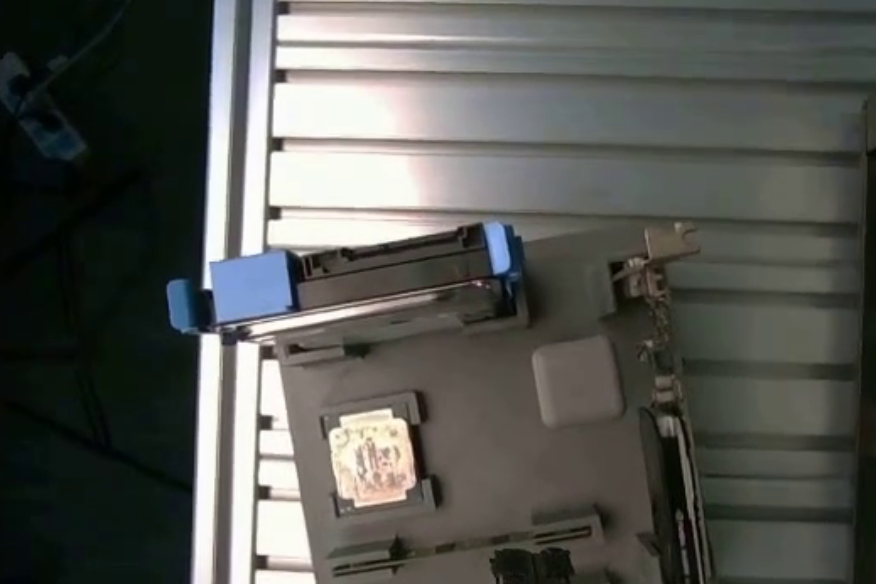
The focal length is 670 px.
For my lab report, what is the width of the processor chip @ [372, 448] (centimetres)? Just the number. 4.2
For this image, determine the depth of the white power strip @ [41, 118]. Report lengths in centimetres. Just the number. 120.2
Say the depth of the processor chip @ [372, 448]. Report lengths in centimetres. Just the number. 35.2
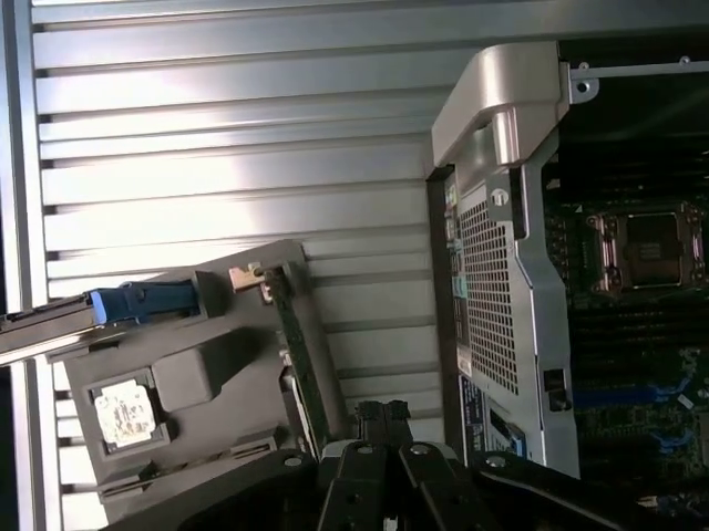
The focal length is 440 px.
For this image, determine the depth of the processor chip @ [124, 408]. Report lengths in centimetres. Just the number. 34.6
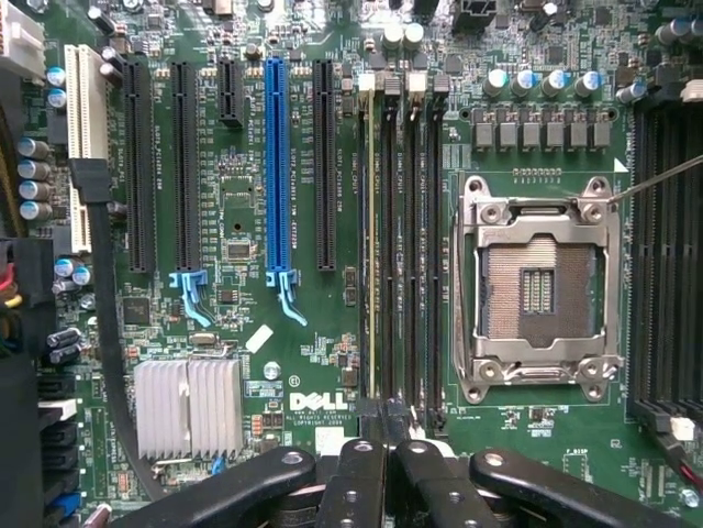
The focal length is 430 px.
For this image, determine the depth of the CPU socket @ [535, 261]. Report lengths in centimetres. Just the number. 19.5
